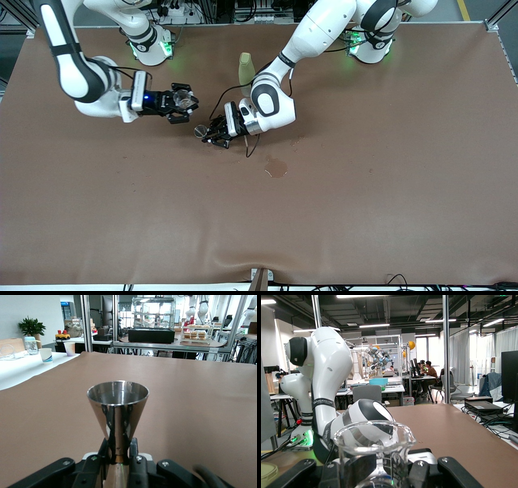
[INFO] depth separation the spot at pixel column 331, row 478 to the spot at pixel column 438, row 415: 109.9 cm.
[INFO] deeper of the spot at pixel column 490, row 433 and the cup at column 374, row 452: The spot at pixel column 490, row 433.
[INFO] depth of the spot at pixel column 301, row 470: 9.5 cm.
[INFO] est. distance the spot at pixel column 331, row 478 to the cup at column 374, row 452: 3.2 cm.
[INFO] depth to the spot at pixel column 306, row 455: 75.0 cm.
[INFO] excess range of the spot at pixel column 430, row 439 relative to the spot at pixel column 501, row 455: 17.7 cm.
